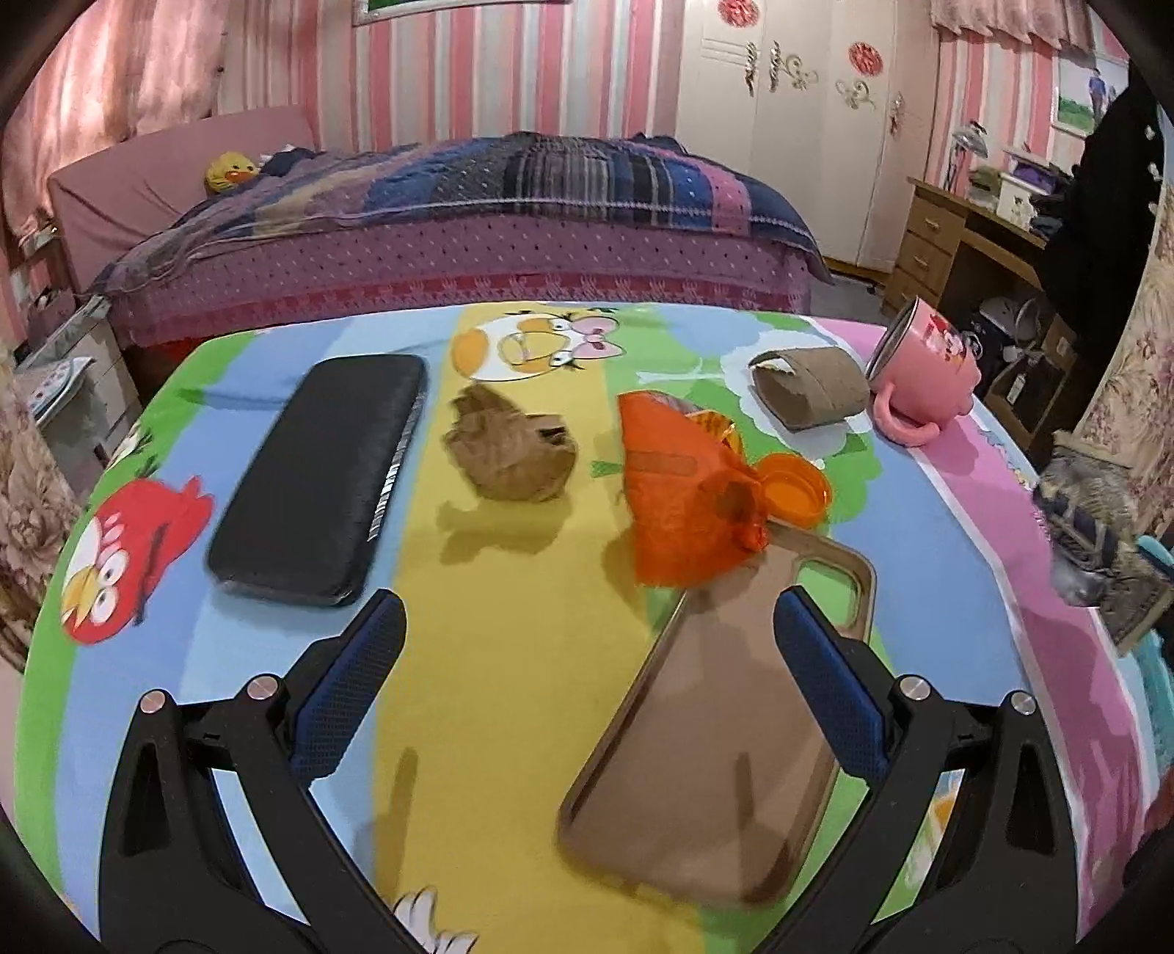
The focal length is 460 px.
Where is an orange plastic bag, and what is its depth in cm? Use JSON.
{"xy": [695, 498], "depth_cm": 15.2}
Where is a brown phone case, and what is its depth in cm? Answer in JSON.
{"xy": [703, 793], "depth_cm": 10.9}
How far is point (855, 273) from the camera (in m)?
2.168
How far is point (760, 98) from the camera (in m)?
1.565
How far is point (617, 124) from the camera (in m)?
2.153
